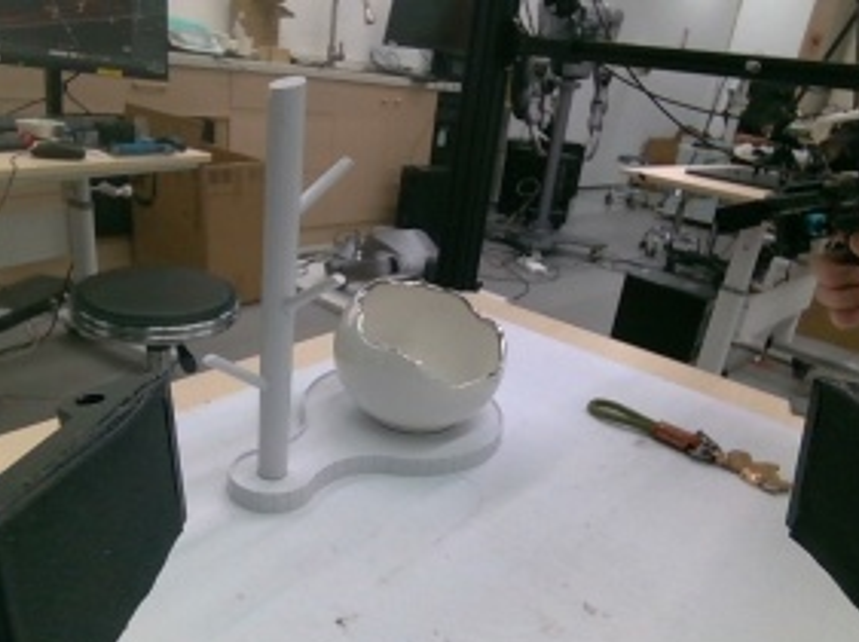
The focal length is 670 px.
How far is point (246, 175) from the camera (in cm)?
236.5
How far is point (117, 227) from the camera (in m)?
2.469
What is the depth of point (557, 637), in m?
0.371
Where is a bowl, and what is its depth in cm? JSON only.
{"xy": [383, 356], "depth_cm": 47.8}
